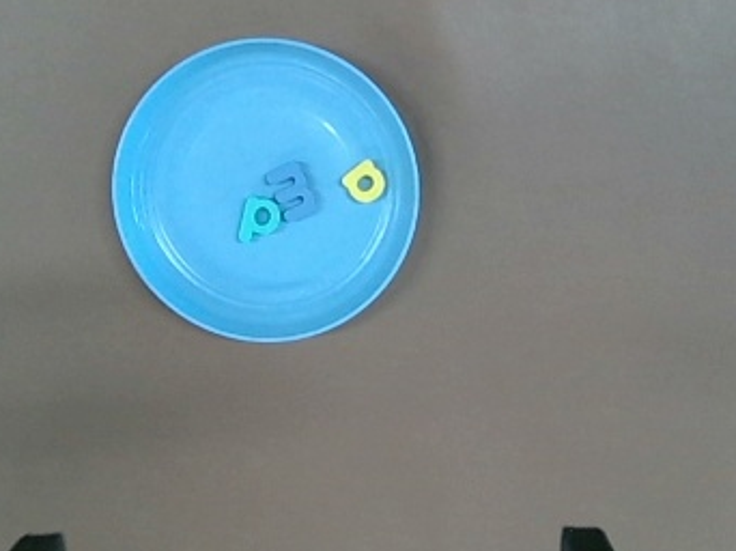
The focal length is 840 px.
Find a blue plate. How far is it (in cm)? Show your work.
Location: (246, 108)
Edges: (112, 190), (418, 190)
Span in pixels = 418 - 112 = 306 px
Actual span: about 19.8 cm
Depth = focal length * actual span / span in pixels = 840 * 19.8 / 306 = 54.4 cm
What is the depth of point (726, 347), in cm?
59.3
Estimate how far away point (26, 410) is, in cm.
58.1
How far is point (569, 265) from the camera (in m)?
0.580
